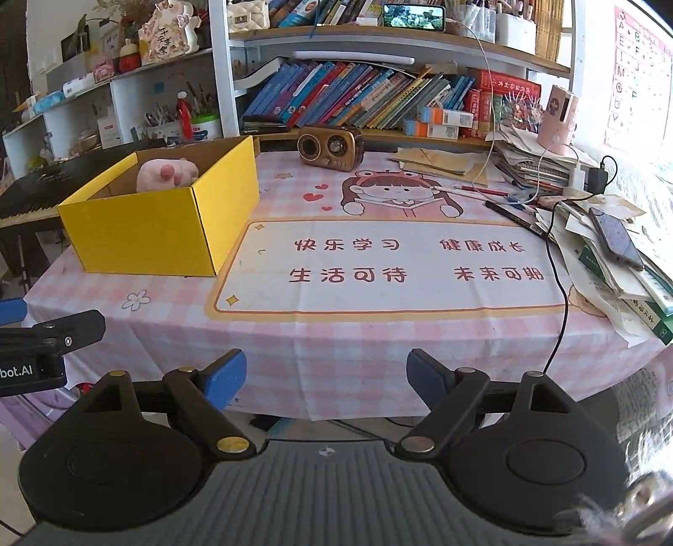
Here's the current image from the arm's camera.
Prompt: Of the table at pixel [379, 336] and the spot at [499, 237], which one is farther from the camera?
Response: spot at [499, 237]

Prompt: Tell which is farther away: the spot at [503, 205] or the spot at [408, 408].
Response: spot at [503, 205]

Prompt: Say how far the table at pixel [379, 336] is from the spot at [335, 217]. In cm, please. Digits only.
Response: 23

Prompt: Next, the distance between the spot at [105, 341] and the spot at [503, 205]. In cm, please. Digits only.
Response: 68

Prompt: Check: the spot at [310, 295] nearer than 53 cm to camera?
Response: Yes

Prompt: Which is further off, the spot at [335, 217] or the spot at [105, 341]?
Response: spot at [335, 217]

